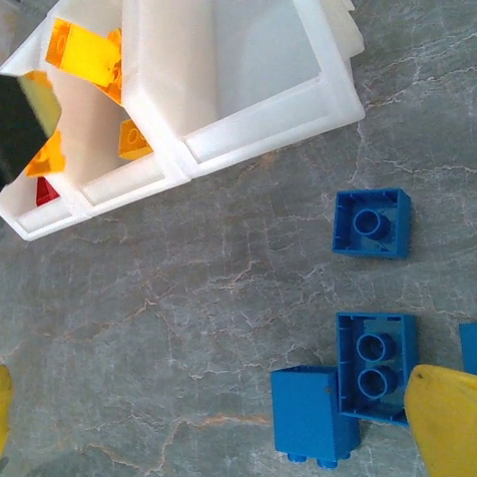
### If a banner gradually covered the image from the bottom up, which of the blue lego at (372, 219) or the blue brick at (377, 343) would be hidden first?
The blue brick

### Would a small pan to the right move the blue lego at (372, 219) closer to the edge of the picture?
No

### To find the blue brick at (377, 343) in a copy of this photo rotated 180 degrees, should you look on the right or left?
Left

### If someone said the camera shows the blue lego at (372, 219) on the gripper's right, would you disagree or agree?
Agree

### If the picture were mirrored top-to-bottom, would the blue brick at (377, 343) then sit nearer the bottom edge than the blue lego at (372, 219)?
No

